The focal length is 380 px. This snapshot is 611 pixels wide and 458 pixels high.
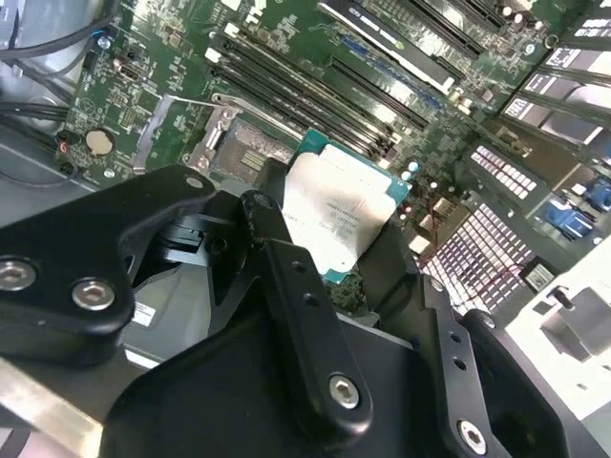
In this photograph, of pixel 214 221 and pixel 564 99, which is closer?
pixel 214 221

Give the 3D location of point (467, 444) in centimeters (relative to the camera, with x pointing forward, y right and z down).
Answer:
(6.5, 2.8, 3.8)

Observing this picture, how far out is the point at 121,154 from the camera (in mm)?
311

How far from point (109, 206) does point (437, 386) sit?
0.257 feet

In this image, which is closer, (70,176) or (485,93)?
(485,93)

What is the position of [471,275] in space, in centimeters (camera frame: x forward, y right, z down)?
(26.5, 11.8, 3.4)

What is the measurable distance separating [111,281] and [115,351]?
0.47 inches

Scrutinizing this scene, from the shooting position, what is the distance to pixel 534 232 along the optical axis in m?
0.232

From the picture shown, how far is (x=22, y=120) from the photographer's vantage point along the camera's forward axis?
1.027ft

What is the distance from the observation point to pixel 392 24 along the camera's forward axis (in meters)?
0.264

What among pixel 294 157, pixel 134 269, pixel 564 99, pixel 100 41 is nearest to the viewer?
pixel 134 269

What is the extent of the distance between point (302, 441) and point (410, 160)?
0.283m

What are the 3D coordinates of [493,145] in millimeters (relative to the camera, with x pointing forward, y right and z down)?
(280, 141, -61)

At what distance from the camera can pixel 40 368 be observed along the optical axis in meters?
0.056

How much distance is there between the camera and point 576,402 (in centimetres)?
48.2

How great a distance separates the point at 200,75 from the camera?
28.3 centimetres

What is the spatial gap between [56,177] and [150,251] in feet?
0.881

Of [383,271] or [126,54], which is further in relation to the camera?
[126,54]

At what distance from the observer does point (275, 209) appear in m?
0.111

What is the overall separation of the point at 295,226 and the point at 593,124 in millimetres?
188

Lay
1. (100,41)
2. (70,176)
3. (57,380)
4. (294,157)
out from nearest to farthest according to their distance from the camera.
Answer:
1. (57,380)
2. (294,157)
3. (100,41)
4. (70,176)

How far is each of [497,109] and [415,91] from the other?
0.223 ft

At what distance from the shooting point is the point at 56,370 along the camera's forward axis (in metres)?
0.057
